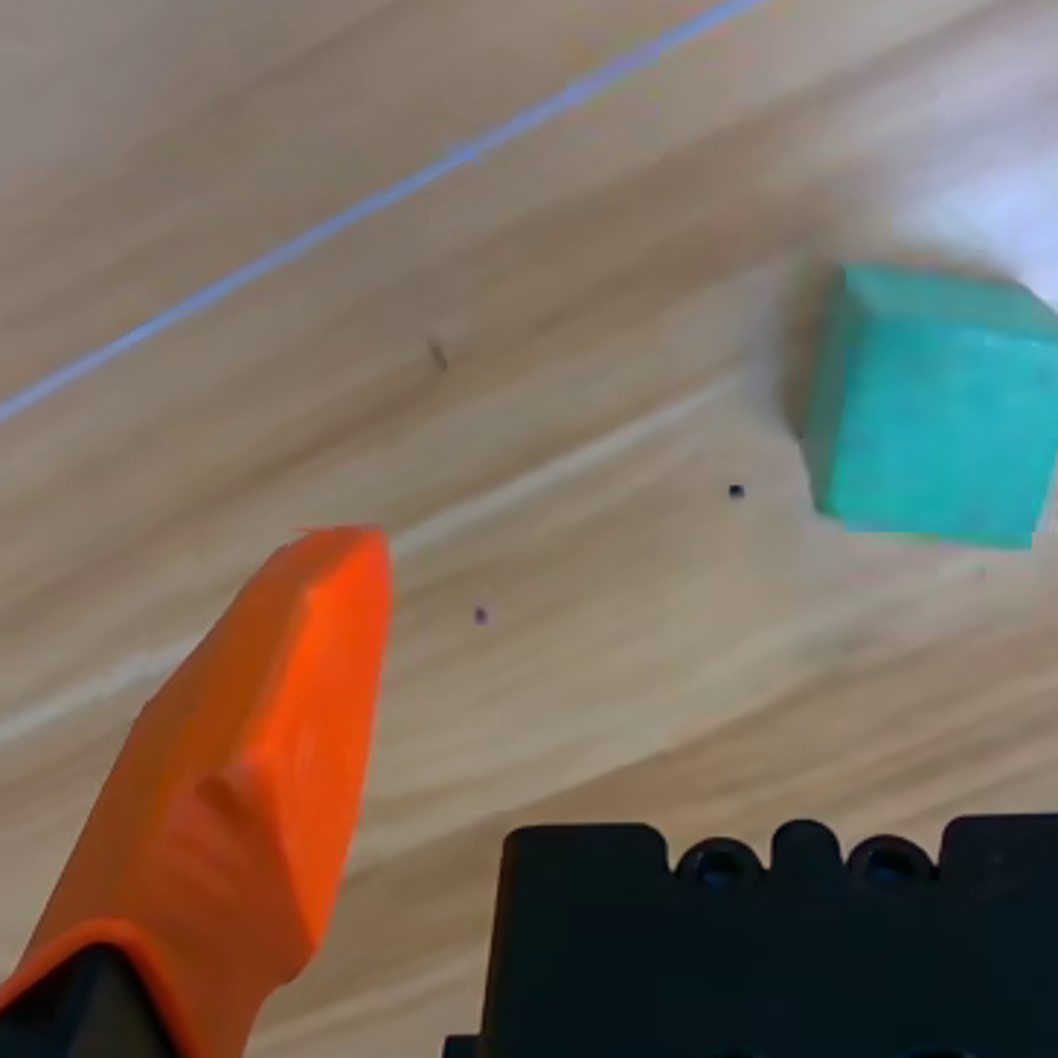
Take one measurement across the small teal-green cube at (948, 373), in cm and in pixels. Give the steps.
True size ≈ 5.2 cm
Opposite edges: (922, 533), (964, 277)
Size in pixels = √((964 − 922)² + (533 − 277)²) = 259 px
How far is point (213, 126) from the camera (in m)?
0.231
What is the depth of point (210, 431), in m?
0.256
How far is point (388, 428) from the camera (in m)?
0.254
